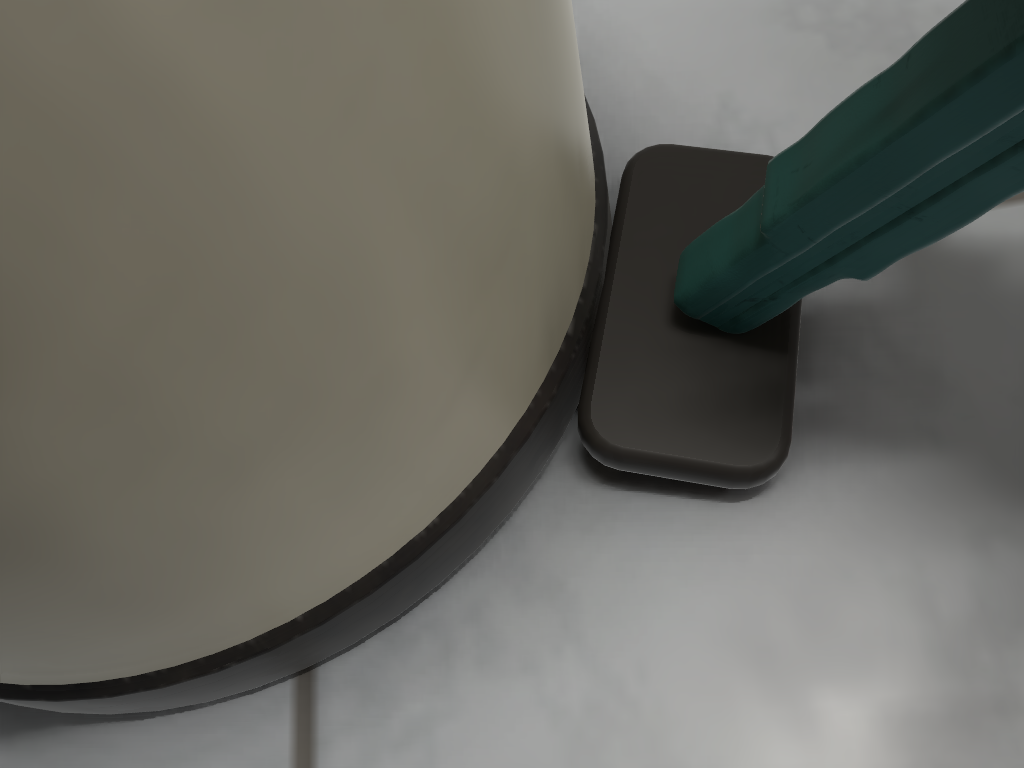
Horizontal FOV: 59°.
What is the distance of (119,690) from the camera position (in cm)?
19.4

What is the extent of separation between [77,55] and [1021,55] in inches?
4.91

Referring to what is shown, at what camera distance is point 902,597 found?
0.199 meters

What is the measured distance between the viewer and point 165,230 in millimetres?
101

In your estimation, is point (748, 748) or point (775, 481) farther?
point (775, 481)

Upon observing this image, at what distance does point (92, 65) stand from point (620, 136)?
0.208 meters

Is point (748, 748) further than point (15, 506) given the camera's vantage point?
Yes

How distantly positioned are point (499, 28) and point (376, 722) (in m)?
0.151

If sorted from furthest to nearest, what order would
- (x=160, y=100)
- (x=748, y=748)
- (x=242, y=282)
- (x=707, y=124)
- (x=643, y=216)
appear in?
(x=707, y=124)
(x=643, y=216)
(x=748, y=748)
(x=242, y=282)
(x=160, y=100)

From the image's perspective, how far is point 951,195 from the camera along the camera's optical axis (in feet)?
0.523

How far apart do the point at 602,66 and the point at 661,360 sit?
0.119 metres

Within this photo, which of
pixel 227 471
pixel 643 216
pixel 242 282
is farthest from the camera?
pixel 643 216

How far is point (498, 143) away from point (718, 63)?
0.525 feet

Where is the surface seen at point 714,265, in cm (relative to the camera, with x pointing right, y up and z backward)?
(4.5, 2.6, -19.9)

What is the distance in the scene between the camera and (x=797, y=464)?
0.713 ft

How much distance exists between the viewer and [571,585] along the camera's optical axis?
0.213m

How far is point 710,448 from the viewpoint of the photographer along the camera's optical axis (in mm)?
207

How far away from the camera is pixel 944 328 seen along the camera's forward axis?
22.7 cm

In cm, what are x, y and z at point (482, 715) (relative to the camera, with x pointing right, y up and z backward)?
(-0.7, -7.5, -20.3)

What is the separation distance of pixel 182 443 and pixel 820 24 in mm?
241

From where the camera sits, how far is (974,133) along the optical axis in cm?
14.5

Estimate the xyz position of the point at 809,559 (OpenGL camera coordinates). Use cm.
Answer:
(6.8, -4.0, -20.7)
